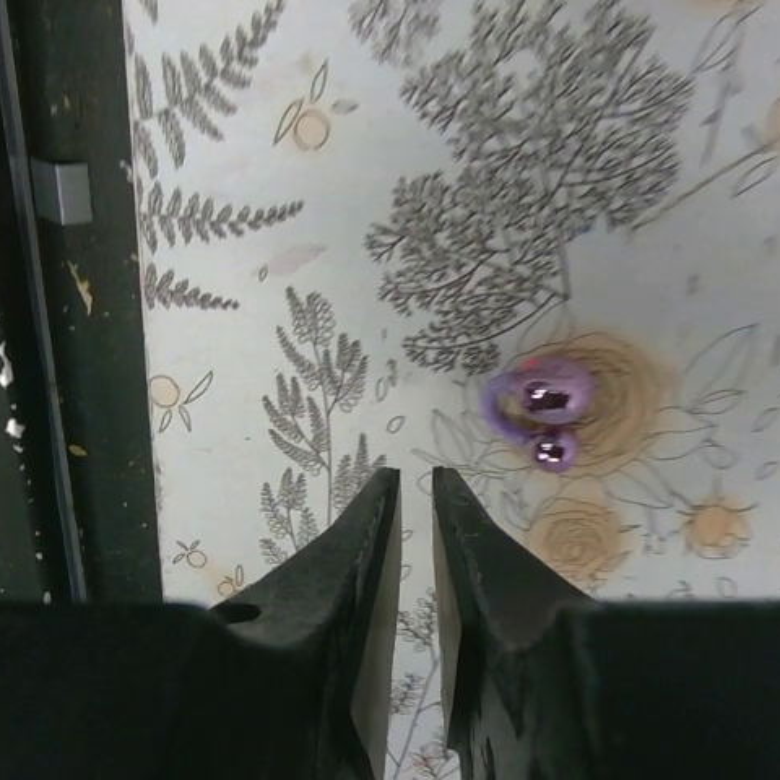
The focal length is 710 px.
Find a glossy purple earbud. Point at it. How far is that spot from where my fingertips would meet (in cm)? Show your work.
Where the fingertips would meet: pixel (415, 484), depth ≈ 14.9 cm
Glossy purple earbud: pixel (548, 385), depth ≈ 17.4 cm
Ahead = object depth - fingertip depth = 17.4 - 14.9 = 2.5 cm
Right of the fingertips ≈ 3.3 cm
Down from the fingertips ≈ -2.1 cm
Straight-line distance = sqrt(ahead^2 + right^2 + down^2) = sqrt(2.5^2 + 3.3^2 + (-2.1)^2) = 4.6 cm
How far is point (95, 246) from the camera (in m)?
0.16
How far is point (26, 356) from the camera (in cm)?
17.3
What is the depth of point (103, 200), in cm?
15.7
